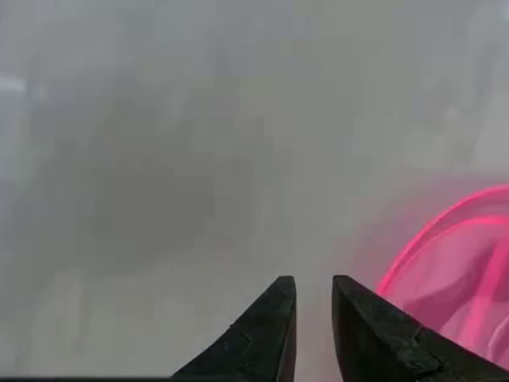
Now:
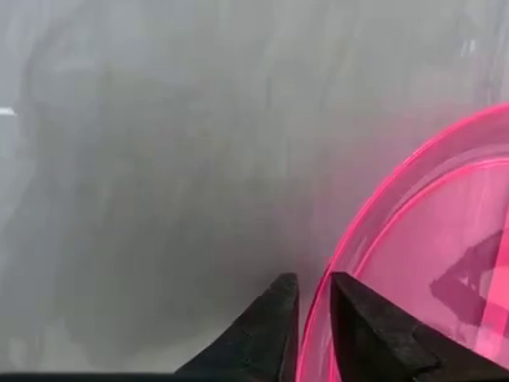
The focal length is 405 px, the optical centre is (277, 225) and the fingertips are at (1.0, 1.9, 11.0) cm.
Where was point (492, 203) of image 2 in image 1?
[478, 248]
